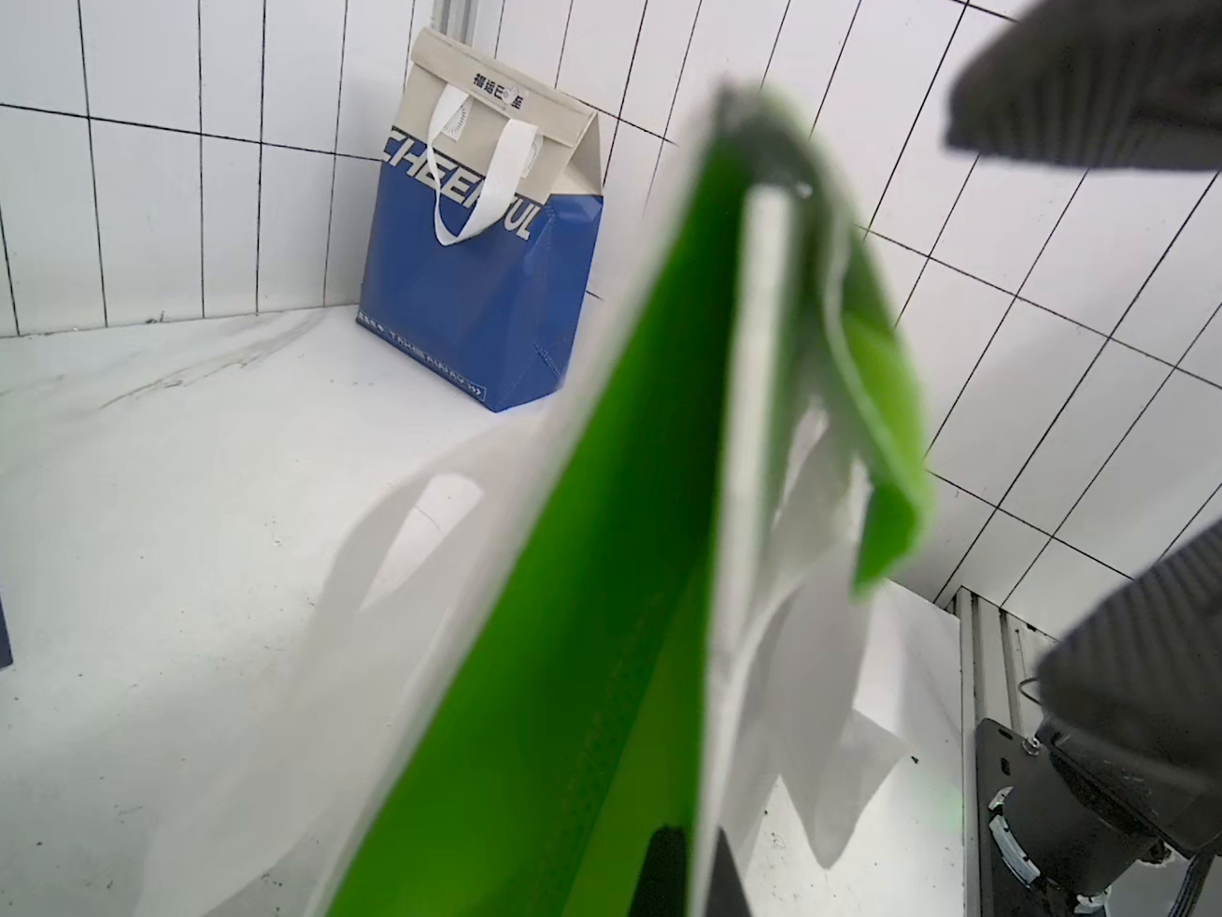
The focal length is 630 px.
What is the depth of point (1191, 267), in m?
0.50
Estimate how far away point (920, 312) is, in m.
0.58
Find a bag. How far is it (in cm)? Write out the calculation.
Pixel: (490, 204)
Endpoints: (376, 200), (594, 249)
Span in the image = √((594 − 376)² + (249 − 200)²) = 223 px
True span ≈ 20.8 cm
Depth = focal length × true span ÷ span in the image = 630 × 20.8 ÷ 223 = 58.8 cm
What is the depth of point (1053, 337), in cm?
54.6
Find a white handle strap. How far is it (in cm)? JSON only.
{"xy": [520, 134], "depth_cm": 52.6}
